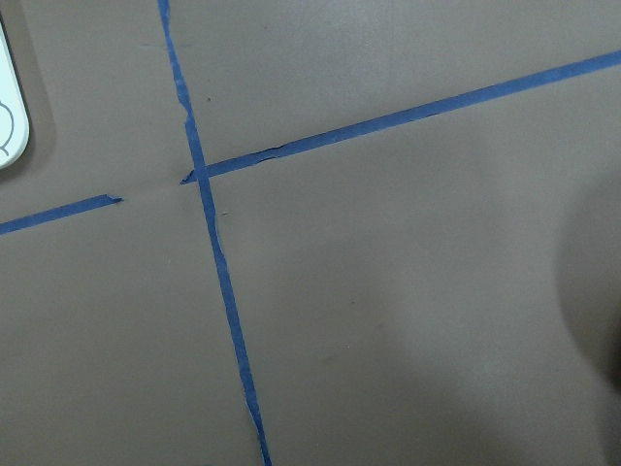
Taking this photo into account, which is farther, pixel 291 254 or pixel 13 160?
pixel 13 160

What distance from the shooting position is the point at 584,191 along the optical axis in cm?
32.9

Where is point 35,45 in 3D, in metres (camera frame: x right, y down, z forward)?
(-0.244, -0.165, 0.395)

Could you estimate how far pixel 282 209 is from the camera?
0.36 metres

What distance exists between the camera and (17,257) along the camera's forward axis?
1.301 ft

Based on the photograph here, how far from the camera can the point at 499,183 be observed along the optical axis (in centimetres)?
33.8

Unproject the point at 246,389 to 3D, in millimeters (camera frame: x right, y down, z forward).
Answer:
(-53, 129, 366)

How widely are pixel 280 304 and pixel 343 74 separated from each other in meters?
0.19

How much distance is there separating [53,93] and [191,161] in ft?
0.47

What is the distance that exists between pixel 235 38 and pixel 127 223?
179 mm

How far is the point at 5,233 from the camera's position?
0.40 meters

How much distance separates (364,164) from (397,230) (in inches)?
2.28

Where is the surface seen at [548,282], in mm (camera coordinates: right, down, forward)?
(176, 37, 333)

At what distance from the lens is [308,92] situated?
36.0cm

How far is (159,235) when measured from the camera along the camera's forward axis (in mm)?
377

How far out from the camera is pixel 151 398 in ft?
1.24

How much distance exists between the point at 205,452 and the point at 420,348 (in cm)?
19.7

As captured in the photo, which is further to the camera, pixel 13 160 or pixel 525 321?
pixel 13 160

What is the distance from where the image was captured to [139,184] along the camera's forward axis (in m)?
0.38

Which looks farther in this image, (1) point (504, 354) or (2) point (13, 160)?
(2) point (13, 160)

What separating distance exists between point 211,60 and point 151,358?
25.4 centimetres
